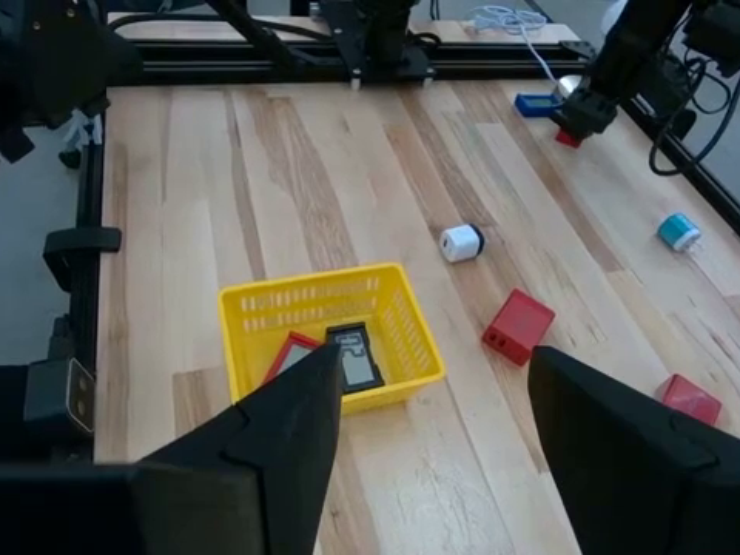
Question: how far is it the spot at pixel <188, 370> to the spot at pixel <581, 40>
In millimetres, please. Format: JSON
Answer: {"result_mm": 841}

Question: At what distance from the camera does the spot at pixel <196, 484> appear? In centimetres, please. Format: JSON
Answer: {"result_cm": 4.5}

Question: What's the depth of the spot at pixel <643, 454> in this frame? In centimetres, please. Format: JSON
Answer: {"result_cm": 6.4}

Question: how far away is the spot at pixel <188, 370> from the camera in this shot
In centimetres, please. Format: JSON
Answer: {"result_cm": 40.6}

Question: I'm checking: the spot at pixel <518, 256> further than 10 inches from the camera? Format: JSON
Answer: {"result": true}

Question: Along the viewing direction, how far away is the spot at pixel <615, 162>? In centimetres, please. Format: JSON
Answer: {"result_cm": 67.1}

